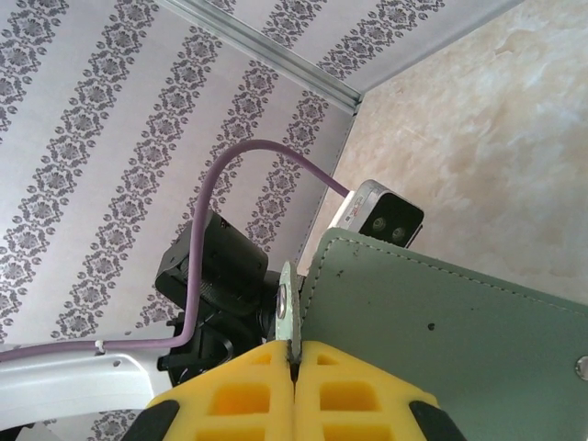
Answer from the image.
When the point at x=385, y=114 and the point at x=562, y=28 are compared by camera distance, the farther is the point at x=385, y=114.
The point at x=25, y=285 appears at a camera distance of 0.655 metres.
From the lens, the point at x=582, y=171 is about 0.275 metres away.
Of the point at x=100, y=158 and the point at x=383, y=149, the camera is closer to the point at x=383, y=149.
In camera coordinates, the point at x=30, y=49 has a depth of 0.647 metres.
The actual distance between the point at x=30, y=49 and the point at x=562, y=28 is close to 0.805 metres.
